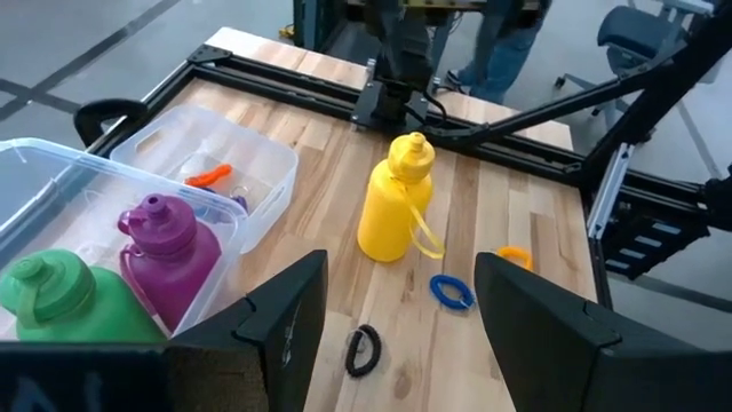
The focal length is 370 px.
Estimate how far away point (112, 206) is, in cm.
48.2
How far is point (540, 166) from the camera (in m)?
0.650
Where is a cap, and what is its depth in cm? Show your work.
Location: (47, 282)
Edge pixels: (30, 256), (59, 316)
Size in pixels = √((59 - 30)² + (316 - 256)²) = 67 px
Actual size ≈ 4.2 cm
Depth = focal length · actual size / size in pixels = 370 · 4.2 / 67 = 23.2 cm
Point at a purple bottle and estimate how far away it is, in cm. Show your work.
Location: (168, 259)
Edge pixels: (131, 286), (204, 224)
Size in pixels = √((204 - 131)² + (286 - 224)²) = 96 px
Actual size ≈ 7.7 cm
Depth = focal length · actual size / size in pixels = 370 · 7.7 / 96 = 29.7 cm
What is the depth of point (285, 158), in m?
0.505
